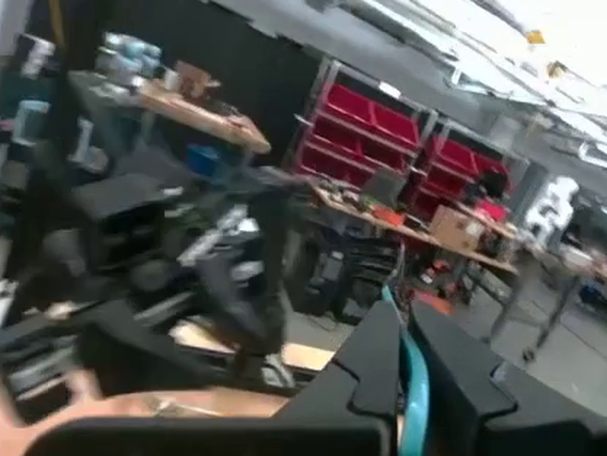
Does the teal-handled fork @ [412, 389] lie farther from the camera than point [578, 168]?
A. Yes B. No
B
What's the camera's distance to point [16, 45]?
A. 2.23 m B. 4.31 m C. 8.31 m
A
9.6 m — is point [352, 18] closer than that to the camera?
A. No B. Yes
B
What is the distance between the camera and point [320, 246]?
A. 3.14 m B. 9.53 m C. 5.47 m
A
